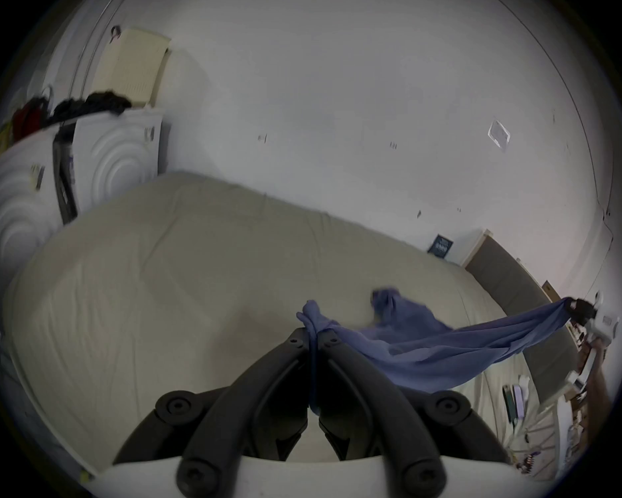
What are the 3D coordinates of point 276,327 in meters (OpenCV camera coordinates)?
(-0.066, 0.152, 0.342)

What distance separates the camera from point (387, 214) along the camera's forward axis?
1.003 m

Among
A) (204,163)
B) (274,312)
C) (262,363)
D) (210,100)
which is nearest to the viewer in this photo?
(262,363)

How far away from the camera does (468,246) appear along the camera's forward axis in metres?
1.075

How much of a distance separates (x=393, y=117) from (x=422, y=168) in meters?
0.318

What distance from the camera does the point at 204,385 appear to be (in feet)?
0.678

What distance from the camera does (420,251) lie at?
1.003m

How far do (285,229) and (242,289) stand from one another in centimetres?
31.8

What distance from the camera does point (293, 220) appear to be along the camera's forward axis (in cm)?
74.2

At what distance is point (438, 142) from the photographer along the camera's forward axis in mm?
755

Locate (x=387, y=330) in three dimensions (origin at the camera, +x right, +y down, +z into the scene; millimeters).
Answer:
(190, 203, 418)

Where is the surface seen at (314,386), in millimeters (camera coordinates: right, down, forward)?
(2, 76, 86)

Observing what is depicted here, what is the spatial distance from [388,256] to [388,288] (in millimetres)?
242

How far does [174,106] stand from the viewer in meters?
0.682

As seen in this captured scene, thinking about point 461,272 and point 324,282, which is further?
point 461,272

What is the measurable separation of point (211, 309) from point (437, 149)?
1.183 m

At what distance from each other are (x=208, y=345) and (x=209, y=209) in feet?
1.578

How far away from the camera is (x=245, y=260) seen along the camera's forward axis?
461 mm

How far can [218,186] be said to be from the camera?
77.4 cm

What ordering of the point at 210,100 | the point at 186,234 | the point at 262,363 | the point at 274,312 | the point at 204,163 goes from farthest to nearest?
the point at 204,163, the point at 210,100, the point at 186,234, the point at 274,312, the point at 262,363

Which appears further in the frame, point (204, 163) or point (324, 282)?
point (204, 163)

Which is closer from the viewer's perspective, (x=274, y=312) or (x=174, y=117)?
(x=274, y=312)

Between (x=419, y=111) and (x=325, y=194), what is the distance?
0.684 meters
